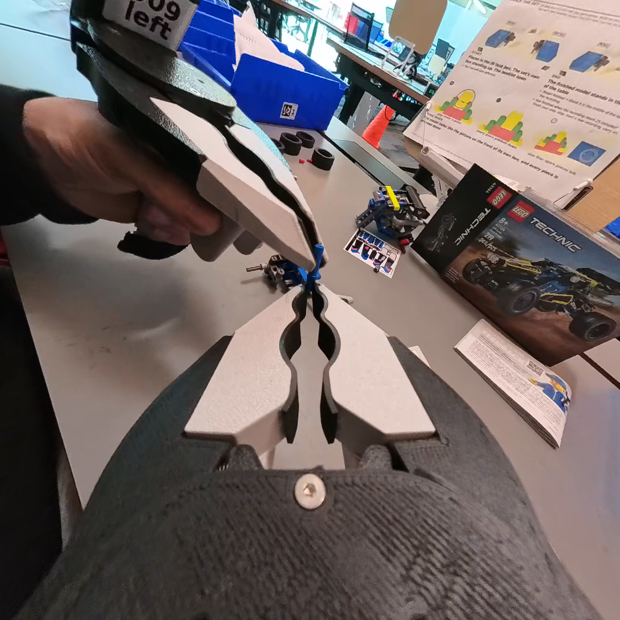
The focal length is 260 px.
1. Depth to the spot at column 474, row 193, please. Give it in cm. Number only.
34.5
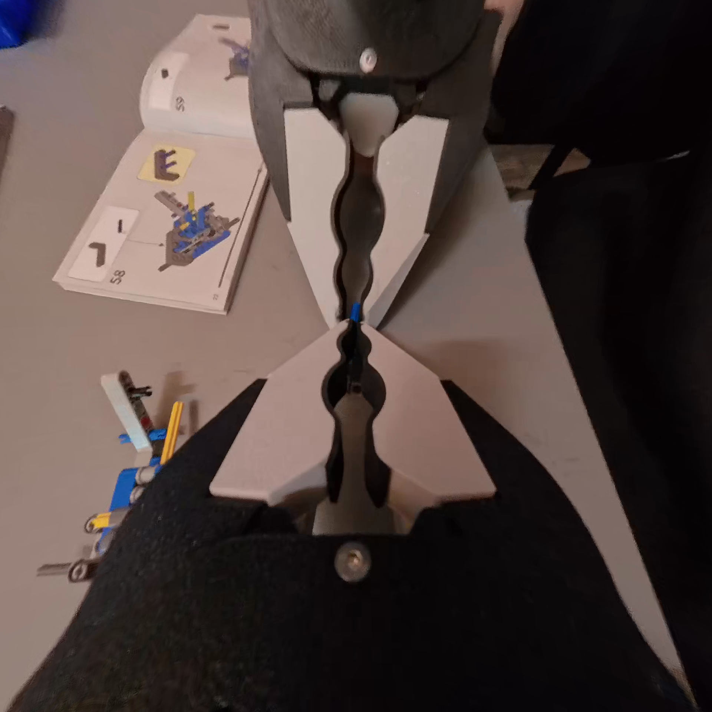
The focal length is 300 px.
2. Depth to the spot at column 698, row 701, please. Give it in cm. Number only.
14.0
